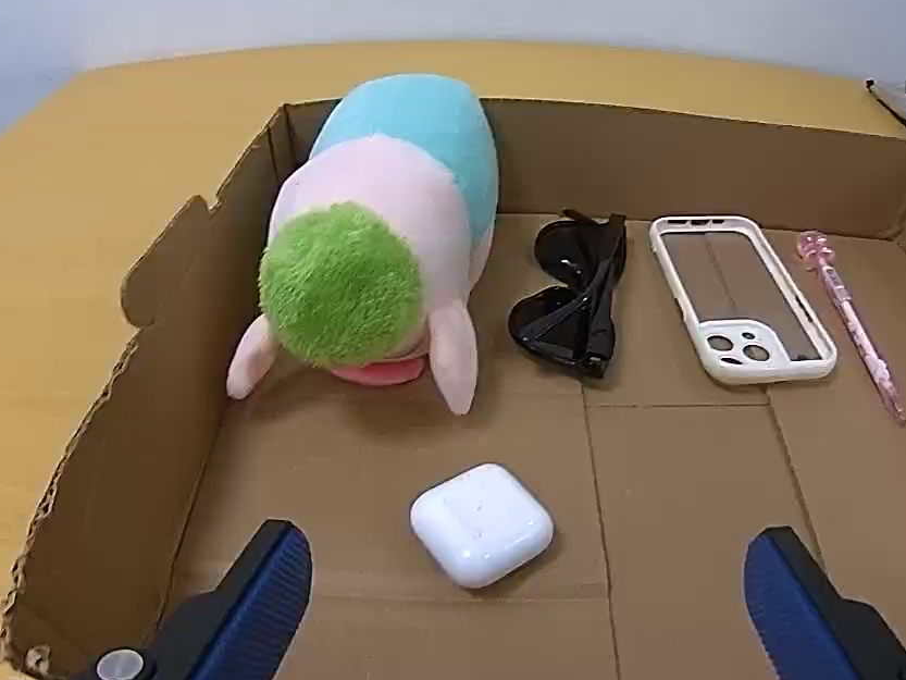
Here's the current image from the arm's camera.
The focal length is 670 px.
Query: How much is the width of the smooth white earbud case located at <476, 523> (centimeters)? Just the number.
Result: 4.2
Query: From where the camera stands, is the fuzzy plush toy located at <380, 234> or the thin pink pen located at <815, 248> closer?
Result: fuzzy plush toy
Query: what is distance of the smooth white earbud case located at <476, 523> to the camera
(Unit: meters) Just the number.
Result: 0.229
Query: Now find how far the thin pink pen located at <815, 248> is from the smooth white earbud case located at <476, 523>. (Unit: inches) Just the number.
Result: 11.7
